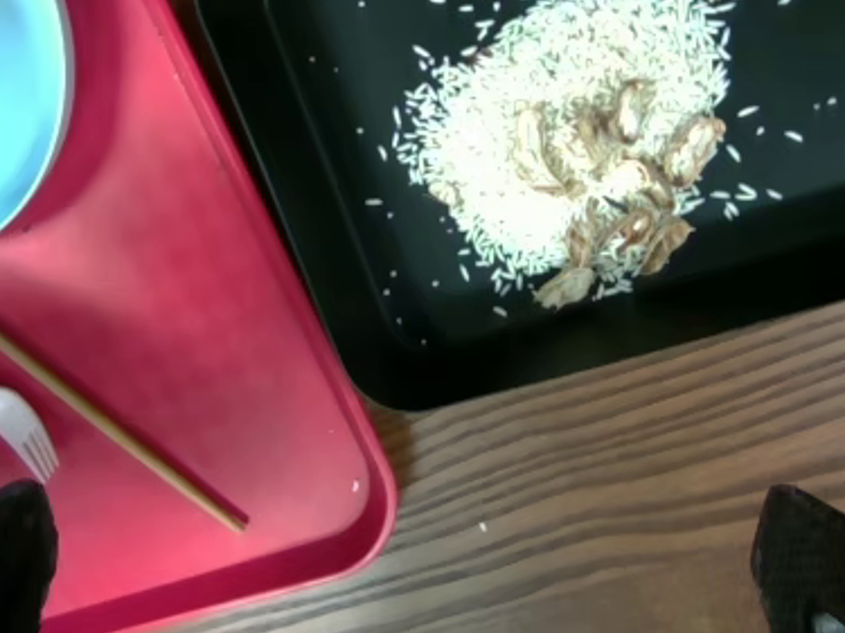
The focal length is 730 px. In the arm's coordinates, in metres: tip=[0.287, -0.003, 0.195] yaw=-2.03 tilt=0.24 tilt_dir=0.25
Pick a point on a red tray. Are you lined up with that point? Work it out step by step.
Red tray: pixel (136, 282)
Spot straight below the gripper: (488, 217)
Gap right in the picture ≈ -0.157 m
Gap up in the picture ≈ -0.037 m
Picture right, in the arm's axes = (cos(yaw), sin(yaw)) = (cos(-2.03), sin(-2.03)) = (-0.443, -0.896)
Picture up, in the arm's axes = (-sin(yaw), cos(yaw)) = (0.896, -0.443)
Move = gap right * picture right + gap up * picture up = -0.157 * (-0.443, -0.896) + (-0.037) * (0.896, -0.443) = (0.036, 0.157) m
Target = tip + move = (0.287, -0.003) + (0.036, 0.157) = (0.323, 0.154) m
Length of the move = sqrt(0.036^2 + 0.157^2) = 0.161 m
Lined up (within 0.02 m)? 0.161 >= 0.02, so no
